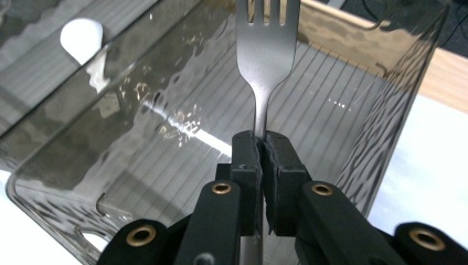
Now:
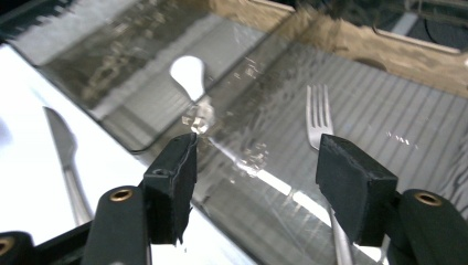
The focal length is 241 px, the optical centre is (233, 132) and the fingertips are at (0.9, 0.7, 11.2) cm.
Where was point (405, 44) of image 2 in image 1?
[323, 14]
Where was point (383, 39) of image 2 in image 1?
[305, 8]
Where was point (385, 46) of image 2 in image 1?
[306, 16]
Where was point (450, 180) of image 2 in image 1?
[351, 160]
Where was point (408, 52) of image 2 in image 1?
[325, 23]
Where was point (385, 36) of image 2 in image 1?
[305, 5]
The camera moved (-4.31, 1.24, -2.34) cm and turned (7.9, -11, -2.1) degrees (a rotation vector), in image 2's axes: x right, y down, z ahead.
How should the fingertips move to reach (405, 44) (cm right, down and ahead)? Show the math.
Same point in image 1: (323, 14)
Lens distortion: small
Without the rotation = (323, 14) rotated by (-7.9, 11, 2.1) degrees = (377, 48)
Parallax in x = 377 - 405 = -28 px
Pixels from centre = 377 - 233 = 144 px
Depth = (focal length * move right - pixels from centre * move ahead) / parallax = (241 * (-4.31) - 144 * (-2.34)) / (-28) = (-1038.71 - (-336.96)) / (-28) = -701.75 / (-28) = 25.1 cm
Right of the camera: about 18.1 cm
Down from the camera: about -9.3 cm
From the fingertips = (right, down, depth) - fingertips = (18.1, -9.3, 25.1) - (0.9, 0.7, 11.2) = (17.2, -10.0, 13.9) cm
Between the fingers? no
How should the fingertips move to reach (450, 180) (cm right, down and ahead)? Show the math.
Same point in image 1: (351, 160)
Lens distortion: small
Without the rotation = (351, 160) rotated by (-7.9, 11, 2.1) degrees = (418, 206)
Parallax in x = 418 - 450 = -32 px
Pixels from centre = 418 - 233 = 185 px
Depth = (focal length * move right - pixels from centre * move ahead) / parallax = (241 * (-4.31) - 185 * (-2.34)) / (-32) = (-1038.71 - (-432.9)) / (-32) = -605.81 / (-32) = 18.9 cm
Right of the camera: about 17.2 cm
Down from the camera: about 3.8 cm
From the fingertips = (right, down, depth) - fingertips = (17.2, 3.8, 18.9) - (0.9, 0.7, 11.2) = (16.3, 3.1, 7.7) cm
Between the fingers? no
